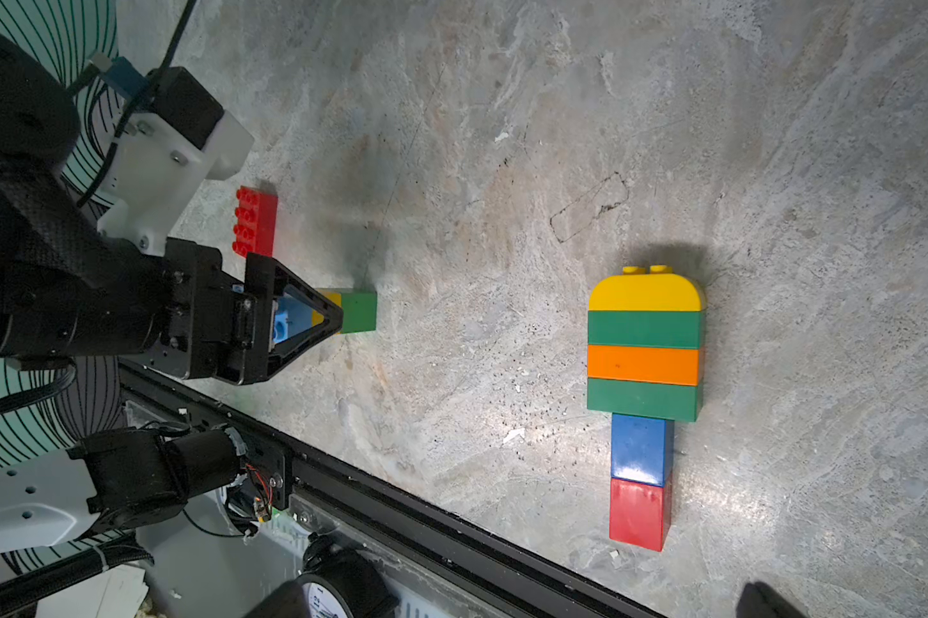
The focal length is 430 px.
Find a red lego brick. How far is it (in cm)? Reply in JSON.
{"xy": [640, 508], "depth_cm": 26.1}
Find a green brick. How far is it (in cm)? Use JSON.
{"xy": [666, 402], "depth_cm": 24.5}
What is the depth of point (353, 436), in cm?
42.2
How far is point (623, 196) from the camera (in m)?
0.273
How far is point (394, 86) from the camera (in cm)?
34.6
